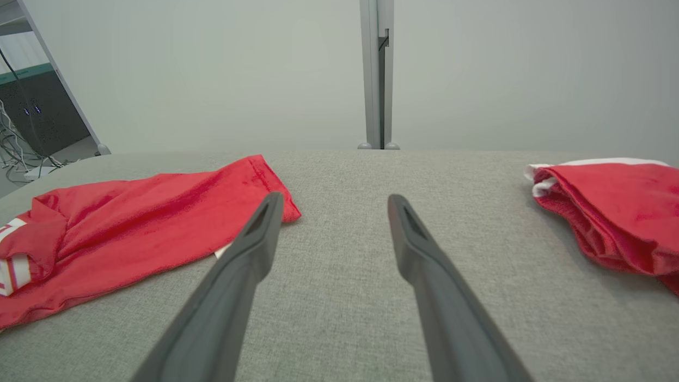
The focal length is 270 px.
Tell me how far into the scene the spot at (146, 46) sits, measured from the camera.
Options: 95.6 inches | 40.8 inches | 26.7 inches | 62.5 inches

26.7 inches

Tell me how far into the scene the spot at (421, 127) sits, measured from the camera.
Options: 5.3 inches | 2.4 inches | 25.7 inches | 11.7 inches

25.7 inches

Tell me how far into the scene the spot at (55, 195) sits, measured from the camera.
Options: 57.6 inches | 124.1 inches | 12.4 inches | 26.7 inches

12.4 inches

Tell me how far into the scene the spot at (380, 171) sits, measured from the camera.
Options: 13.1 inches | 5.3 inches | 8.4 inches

13.1 inches

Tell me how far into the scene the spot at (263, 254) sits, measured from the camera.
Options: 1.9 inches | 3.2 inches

3.2 inches

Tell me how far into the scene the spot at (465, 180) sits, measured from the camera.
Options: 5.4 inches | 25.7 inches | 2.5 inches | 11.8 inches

11.8 inches

